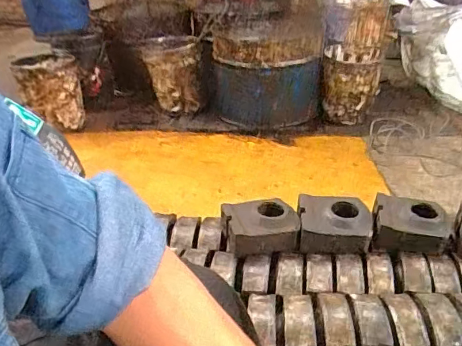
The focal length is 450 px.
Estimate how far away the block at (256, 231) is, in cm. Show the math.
Edge pixels: (223, 228), (300, 228)
Real size ~ 20.2 cm
Size in the image = 300 - 223 = 77 px
Distance from the camera = focal length * real size / size in the image = 450 * 20.2 / 77 = 118.1 cm
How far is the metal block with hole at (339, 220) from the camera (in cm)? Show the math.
Edge pixels: (300, 223), (373, 223)
Real size ~ 19.4 cm
Size in the image = 373 - 300 = 73 px
Distance from the camera = focal length * real size / size in the image = 450 * 19.4 / 73 = 119.6 cm
